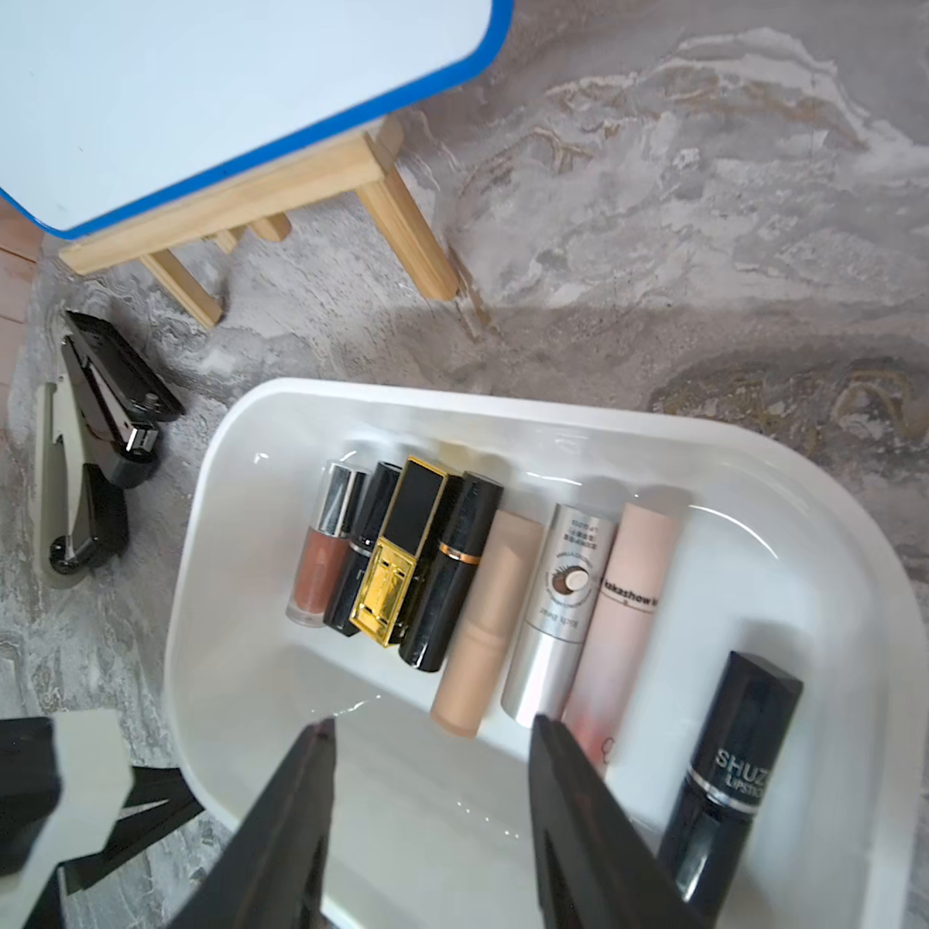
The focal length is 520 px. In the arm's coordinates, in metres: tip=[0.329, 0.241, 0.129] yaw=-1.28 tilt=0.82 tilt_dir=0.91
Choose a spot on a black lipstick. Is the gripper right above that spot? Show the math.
Black lipstick: at (729, 765)
Going straight down, the gripper lands at: (597, 660)
Offset right in the picture ≈ 0.039 m
Offset up in the picture ≈ -0.023 m
Picture right, in the arm's axes = (cos(yaw), sin(yaw)) = (cos(-1.28), sin(-1.28)) = (0.287, -0.958)
Picture up, in the arm's axes = (-sin(yaw), cos(yaw)) = (0.958, 0.287)
Move = offset right × picture right + offset up × picture up = 0.039 × (0.287, -0.958) + (-0.023) × (0.958, 0.287) = (-0.011, -0.044) m
Goal = tip + move = (0.329, 0.241) + (-0.011, -0.044) = (0.318, 0.197) m
Length of the move = √((-0.011)² + (-0.044)²) = 0.045 m
Lined up (within 0.02 m)? 0.045 ≥ 0.02, so no
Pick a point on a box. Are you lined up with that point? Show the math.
Box: at (200, 563)
Going straight down, the gripper lands at: (597, 660)
Offset right in the picture ≈ -0.161 m
Offset up in the picture ≈ 0.030 m
Picture right, in the arm's axes = (cos(yaw), sin(yaw)) = (cos(-1.28), sin(-1.28)) = (0.287, -0.958)
Picture up, in the arm's axes = (-sin(yaw), cos(yaw)) = (0.958, 0.287)
Move = offset right × picture right + offset up × picture up = -0.161 × (0.287, -0.958) + 0.030 × (0.958, 0.287) = (-0.017, 0.163) m
Goal = tip + move = (0.329, 0.241) + (-0.017, 0.163) = (0.312, 0.404) m
Length of the move = √((-0.017)² + 0.163²) = 0.164 m
Lined up (within 0.02 m)? 0.164 ≥ 0.02, so no
